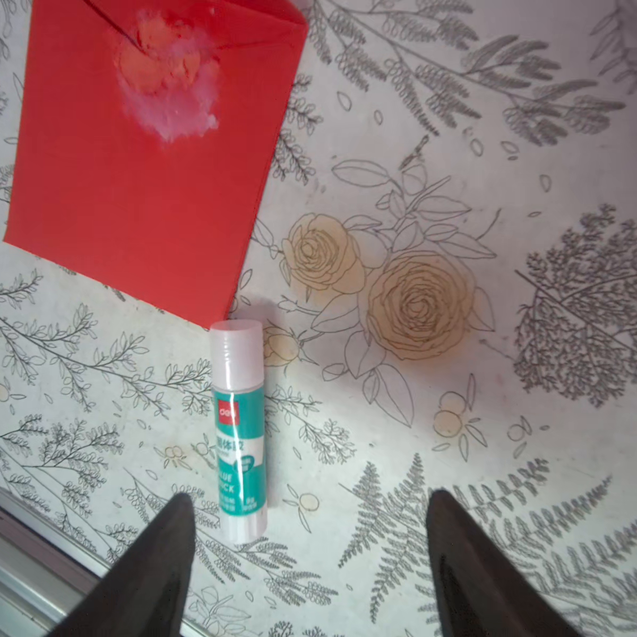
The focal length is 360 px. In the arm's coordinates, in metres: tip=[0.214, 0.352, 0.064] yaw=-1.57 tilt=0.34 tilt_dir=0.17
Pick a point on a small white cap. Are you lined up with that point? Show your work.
Small white cap: at (238, 361)
Going straight down, the gripper lands at: (317, 434)
Error right in the picture ≈ -0.028 m
Error up in the picture ≈ 0.030 m
Picture right, in the arm's axes = (cos(yaw), sin(yaw)) = (cos(-1.57), sin(-1.57)) = (0.001, -1.000)
Picture up, in the arm's axes = (-sin(yaw), cos(yaw)) = (1.000, 0.001)
Move = error right · picture right + error up · picture up = -0.028 · (0.001, -1.000) + 0.030 · (1.000, 0.001) = (0.030, 0.028) m
Target = tip + move = (0.214, 0.352) + (0.030, 0.028) = (0.244, 0.380) m
Distance to move = √(0.030² + 0.028²) = 0.041 m
Lined up (within 0.02 m)? 0.041 ≥ 0.02, so no
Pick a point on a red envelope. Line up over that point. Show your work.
Red envelope: at (157, 83)
Going straight down, the gripper lands at: (317, 434)
Error right in the picture ≈ -0.062 m
Error up in the picture ≈ 0.124 m
Picture right, in the arm's axes = (cos(yaw), sin(yaw)) = (cos(-1.57), sin(-1.57)) = (0.001, -1.000)
Picture up, in the arm's axes = (-sin(yaw), cos(yaw)) = (1.000, 0.001)
Move = error right · picture right + error up · picture up = -0.062 · (0.001, -1.000) + 0.124 · (1.000, 0.001) = (0.124, 0.062) m
Target = tip + move = (0.214, 0.352) + (0.124, 0.062) = (0.338, 0.414) m
Distance to move = √(0.124² + 0.062²) = 0.139 m
Lined up before moving (within 0.02 m)? 0.139 ≥ 0.02, so no
